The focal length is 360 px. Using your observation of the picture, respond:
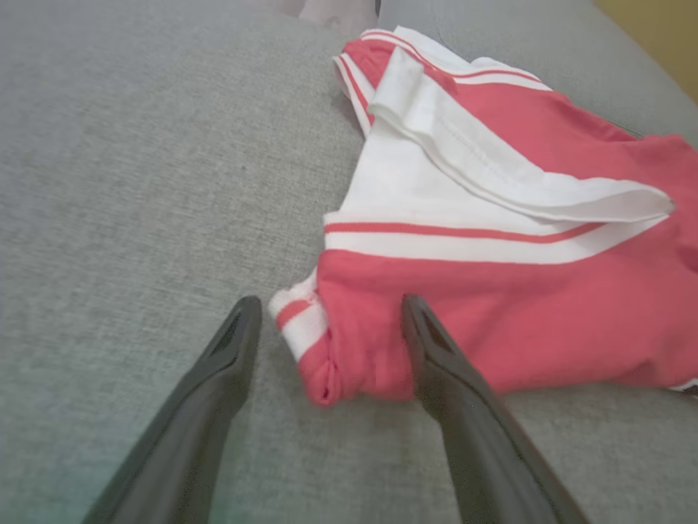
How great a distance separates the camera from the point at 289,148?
149mm

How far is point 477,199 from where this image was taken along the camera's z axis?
0.14 metres

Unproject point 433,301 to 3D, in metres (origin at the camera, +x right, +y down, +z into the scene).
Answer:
(0.026, 0.012, 0.112)

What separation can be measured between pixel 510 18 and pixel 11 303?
0.65 m

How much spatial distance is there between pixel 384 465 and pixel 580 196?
12.9 centimetres

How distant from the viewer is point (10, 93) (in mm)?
126

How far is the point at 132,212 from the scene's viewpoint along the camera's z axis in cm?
10.9

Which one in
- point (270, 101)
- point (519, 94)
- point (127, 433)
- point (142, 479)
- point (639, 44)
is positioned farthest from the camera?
point (639, 44)

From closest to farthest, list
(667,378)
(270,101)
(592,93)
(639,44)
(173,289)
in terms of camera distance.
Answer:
1. (173,289)
2. (667,378)
3. (270,101)
4. (592,93)
5. (639,44)

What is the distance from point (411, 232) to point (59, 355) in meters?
0.10

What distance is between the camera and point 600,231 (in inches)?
5.81

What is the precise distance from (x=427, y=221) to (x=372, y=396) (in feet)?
0.20

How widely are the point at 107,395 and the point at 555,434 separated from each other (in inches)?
4.94

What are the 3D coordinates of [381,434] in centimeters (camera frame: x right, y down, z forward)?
(0.9, 4.6, 9.3)

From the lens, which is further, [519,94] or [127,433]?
[519,94]

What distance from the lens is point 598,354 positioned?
4.33 inches

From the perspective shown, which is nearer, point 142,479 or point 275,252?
point 142,479

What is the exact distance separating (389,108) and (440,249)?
6.0cm

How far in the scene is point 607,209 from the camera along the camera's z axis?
0.14 m

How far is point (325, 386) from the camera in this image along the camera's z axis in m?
0.08

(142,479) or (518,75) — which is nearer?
(142,479)

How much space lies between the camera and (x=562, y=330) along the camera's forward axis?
0.11 meters

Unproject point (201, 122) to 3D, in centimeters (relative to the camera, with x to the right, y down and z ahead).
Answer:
(-6.0, -5.7, 14.3)
